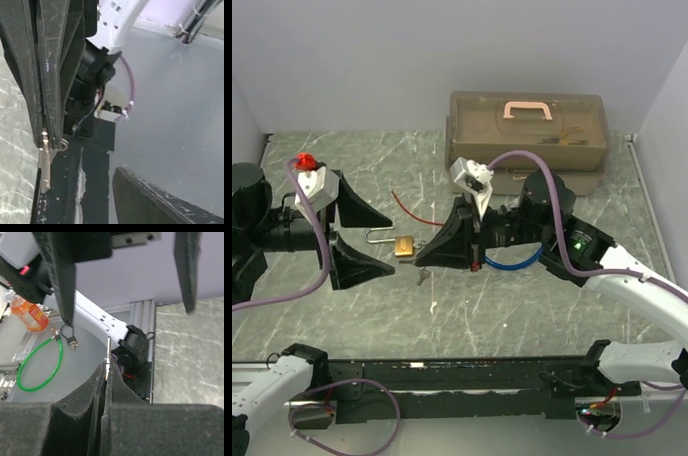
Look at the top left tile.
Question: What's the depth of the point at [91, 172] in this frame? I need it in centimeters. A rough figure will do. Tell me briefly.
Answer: 62 cm or so.

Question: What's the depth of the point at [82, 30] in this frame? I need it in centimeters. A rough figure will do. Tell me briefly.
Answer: 22 cm or so.

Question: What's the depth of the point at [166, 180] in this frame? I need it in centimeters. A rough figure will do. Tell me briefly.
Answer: 68 cm or so.

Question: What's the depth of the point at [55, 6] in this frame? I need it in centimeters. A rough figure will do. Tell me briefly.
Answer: 17 cm or so.

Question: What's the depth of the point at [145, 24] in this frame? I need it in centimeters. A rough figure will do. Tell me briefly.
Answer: 92 cm or so.

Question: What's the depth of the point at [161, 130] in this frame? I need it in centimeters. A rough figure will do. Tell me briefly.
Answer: 74 cm or so.

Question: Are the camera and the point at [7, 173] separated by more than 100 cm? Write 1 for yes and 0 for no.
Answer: 0

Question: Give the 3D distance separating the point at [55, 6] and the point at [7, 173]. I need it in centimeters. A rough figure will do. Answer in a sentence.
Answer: My estimate is 45 cm.

